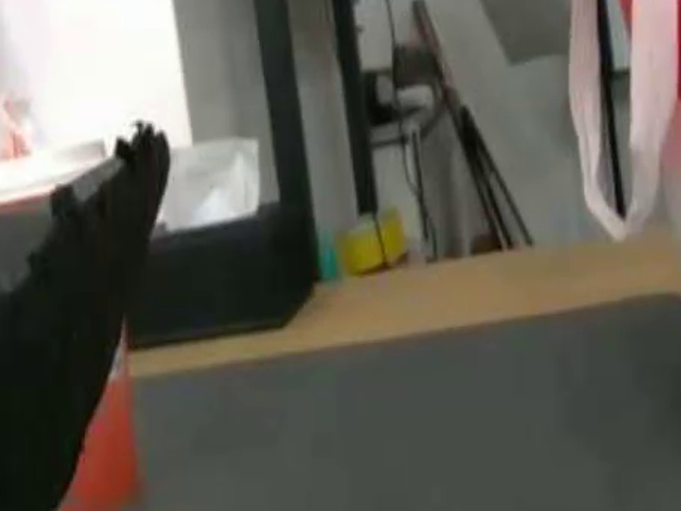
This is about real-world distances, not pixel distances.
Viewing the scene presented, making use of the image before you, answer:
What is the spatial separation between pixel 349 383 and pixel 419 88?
6.998ft

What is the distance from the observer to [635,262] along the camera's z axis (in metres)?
0.759

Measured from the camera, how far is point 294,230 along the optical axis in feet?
2.937

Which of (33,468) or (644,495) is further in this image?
(644,495)

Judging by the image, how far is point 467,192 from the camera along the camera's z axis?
3.147m

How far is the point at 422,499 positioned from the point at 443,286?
397 millimetres

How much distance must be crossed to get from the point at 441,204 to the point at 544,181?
21.12 inches

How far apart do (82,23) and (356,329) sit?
0.529 meters

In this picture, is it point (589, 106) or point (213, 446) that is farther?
point (213, 446)

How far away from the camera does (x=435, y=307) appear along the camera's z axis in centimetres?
78.3

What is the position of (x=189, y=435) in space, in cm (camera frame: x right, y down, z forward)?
(-12.3, 11.1, 63.1)

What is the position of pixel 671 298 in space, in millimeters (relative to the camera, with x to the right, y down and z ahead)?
(303, 30, 641)

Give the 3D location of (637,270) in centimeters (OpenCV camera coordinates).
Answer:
(30.7, 1.2, 72.8)

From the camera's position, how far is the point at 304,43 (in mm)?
1335

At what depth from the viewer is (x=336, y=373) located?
26.90 inches

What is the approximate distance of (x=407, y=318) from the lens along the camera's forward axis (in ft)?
2.541

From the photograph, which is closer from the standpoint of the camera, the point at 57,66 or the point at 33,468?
the point at 33,468

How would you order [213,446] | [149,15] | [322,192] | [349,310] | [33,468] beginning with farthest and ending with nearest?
[322,192] > [149,15] > [349,310] > [213,446] > [33,468]

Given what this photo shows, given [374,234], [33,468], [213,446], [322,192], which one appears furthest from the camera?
[322,192]

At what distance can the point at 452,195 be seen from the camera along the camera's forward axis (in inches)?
121.13

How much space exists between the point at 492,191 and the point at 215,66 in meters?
2.096

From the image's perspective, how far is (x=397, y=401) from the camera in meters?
0.592

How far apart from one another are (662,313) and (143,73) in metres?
0.704
